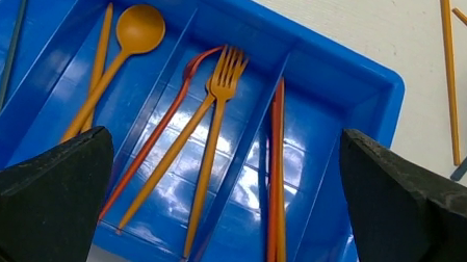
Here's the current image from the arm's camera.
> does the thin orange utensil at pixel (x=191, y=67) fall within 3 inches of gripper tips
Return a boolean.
False
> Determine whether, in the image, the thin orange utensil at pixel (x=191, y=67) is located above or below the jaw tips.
Above
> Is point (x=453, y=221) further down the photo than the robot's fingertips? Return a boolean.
True
